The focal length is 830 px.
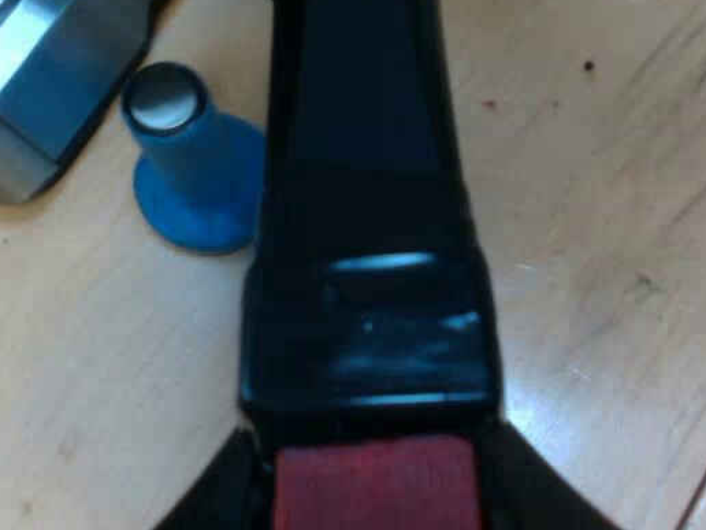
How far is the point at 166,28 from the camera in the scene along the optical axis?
31.8 cm

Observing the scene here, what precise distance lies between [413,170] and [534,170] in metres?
0.215

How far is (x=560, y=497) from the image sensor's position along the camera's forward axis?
8.5 centimetres

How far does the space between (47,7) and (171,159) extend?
0.222 ft

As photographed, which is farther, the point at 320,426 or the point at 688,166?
the point at 688,166

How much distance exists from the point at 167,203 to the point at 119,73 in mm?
54

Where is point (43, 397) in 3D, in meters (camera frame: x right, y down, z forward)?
(-0.105, 0.045, 0.281)

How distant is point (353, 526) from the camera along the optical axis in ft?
0.262

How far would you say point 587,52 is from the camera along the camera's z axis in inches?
12.21

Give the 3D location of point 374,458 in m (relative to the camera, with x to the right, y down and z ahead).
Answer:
(0.002, 0.019, 0.082)

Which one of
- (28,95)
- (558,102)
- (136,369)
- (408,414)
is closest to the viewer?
(408,414)

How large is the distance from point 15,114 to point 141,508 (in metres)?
0.132

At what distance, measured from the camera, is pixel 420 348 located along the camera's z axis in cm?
8.3

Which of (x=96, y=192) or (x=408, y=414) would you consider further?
(x=96, y=192)

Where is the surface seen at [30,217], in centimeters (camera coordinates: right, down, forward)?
(-11.6, -1.7, 29.9)

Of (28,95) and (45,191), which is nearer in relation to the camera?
(28,95)

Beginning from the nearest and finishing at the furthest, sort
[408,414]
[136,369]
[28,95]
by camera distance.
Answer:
1. [408,414]
2. [28,95]
3. [136,369]

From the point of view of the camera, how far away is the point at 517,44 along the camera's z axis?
1.024 feet

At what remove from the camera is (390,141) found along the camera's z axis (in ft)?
0.309

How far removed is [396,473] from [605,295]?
0.219 metres

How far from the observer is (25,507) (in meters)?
0.272

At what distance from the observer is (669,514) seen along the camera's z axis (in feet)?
0.868
